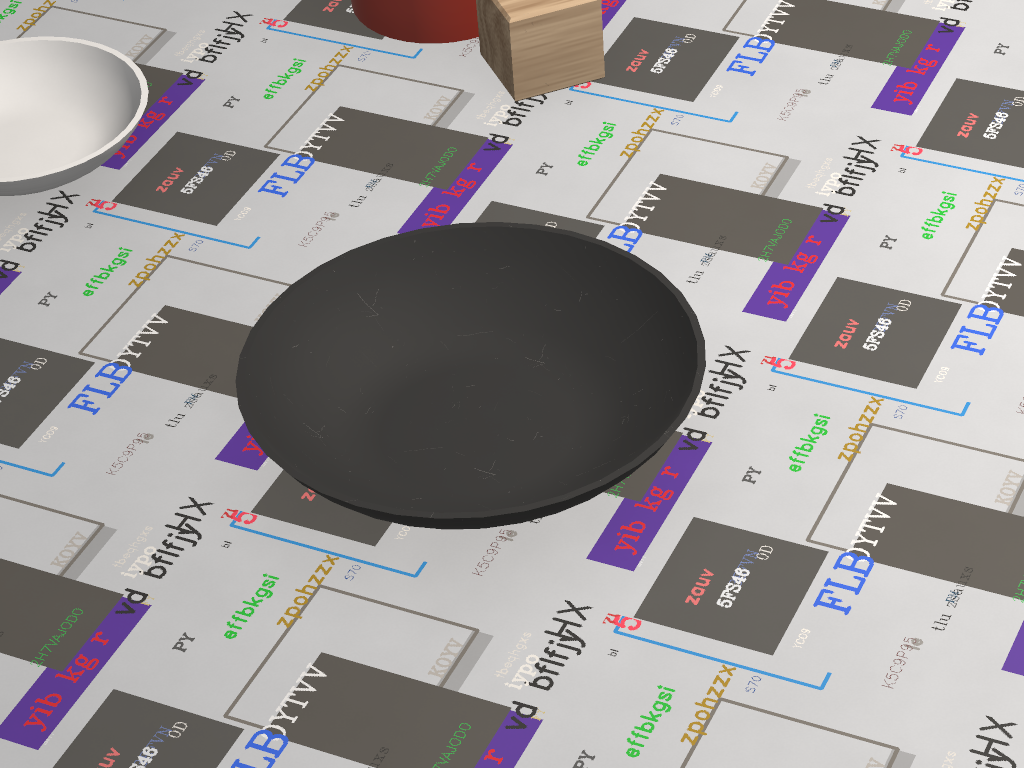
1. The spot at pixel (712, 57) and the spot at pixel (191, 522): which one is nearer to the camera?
The spot at pixel (191, 522)
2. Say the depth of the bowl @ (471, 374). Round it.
~1.08 metres
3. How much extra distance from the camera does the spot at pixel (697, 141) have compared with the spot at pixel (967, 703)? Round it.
~0.27 metres
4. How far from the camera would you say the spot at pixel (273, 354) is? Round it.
~1.05 metres
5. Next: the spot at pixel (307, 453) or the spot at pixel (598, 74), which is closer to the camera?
The spot at pixel (307, 453)
